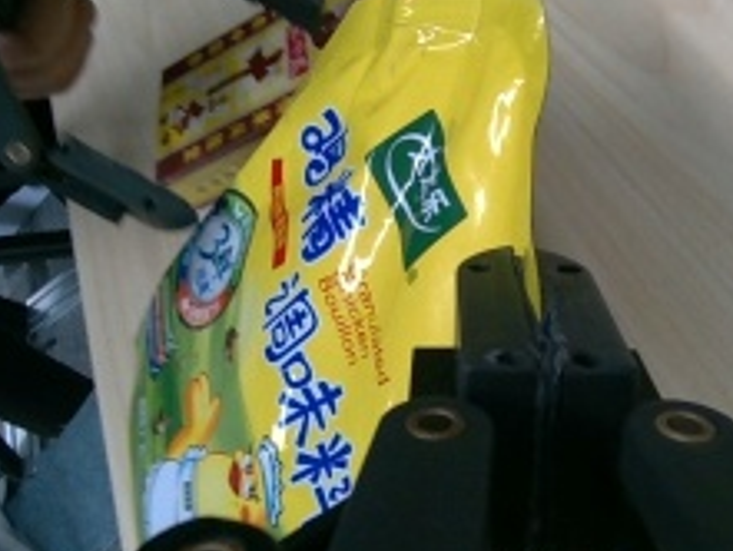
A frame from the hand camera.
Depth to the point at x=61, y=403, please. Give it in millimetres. 574 millimetres.
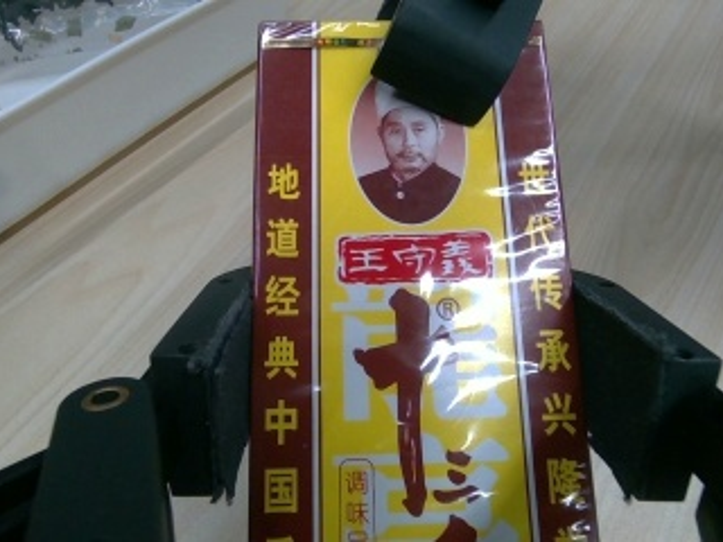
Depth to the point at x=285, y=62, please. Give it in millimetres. 87 millimetres.
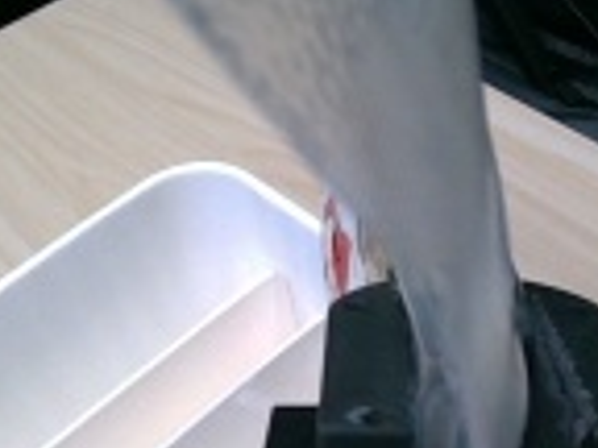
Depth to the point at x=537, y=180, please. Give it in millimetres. 412 millimetres.
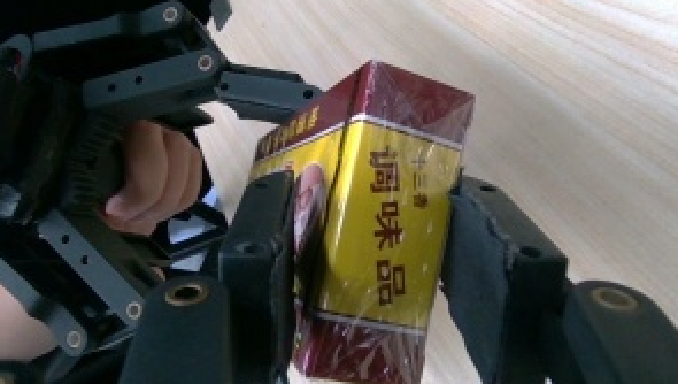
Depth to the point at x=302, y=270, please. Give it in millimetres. 89 millimetres.
